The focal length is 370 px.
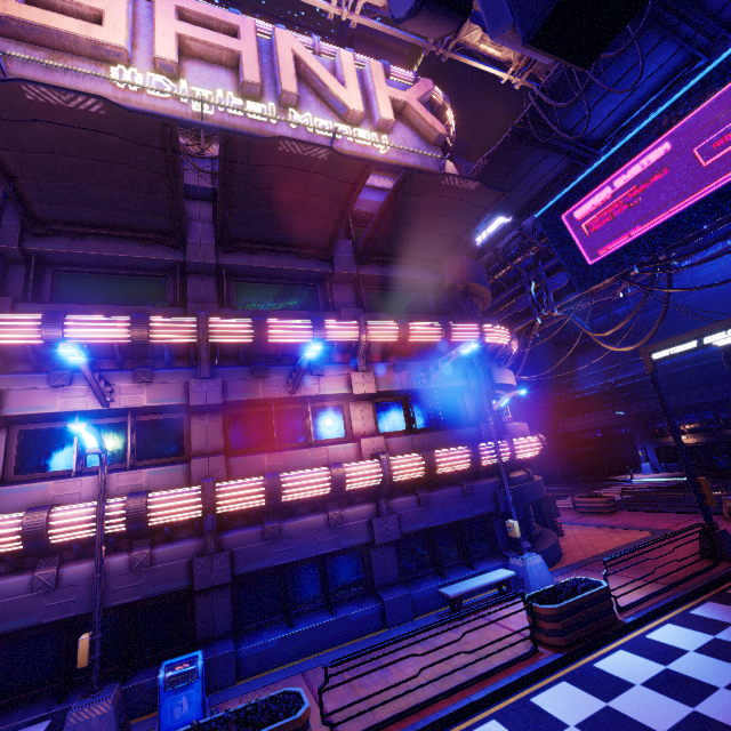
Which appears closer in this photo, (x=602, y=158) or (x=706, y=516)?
(x=706, y=516)

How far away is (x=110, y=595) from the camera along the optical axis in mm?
8555

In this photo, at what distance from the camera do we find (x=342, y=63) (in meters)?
15.1

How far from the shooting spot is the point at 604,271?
15.8 metres

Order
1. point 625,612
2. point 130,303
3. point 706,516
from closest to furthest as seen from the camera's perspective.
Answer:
1. point 625,612
2. point 130,303
3. point 706,516

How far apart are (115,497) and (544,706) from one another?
1031 centimetres

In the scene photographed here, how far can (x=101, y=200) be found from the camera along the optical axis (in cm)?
1006

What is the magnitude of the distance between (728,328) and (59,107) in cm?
1870

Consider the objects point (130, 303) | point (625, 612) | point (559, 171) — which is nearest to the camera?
point (625, 612)

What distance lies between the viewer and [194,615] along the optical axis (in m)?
9.46

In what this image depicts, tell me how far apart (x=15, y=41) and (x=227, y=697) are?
18.7 metres

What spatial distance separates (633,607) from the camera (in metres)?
9.49

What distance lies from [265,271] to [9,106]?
6.91m

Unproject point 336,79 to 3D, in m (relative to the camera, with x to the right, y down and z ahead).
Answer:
(-1.17, -11.46, 14.64)

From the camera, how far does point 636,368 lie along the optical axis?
34344 mm

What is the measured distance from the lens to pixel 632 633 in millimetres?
8680

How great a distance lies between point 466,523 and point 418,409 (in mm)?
4480

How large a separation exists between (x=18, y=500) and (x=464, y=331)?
13.9 m

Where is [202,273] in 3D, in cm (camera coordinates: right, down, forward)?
(-544, -307, 1221)

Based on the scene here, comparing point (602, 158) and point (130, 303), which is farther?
point (602, 158)

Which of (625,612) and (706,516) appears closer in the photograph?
(625,612)

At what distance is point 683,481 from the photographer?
2861cm

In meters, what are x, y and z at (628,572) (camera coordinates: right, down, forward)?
(8.51, 6.70, 11.82)
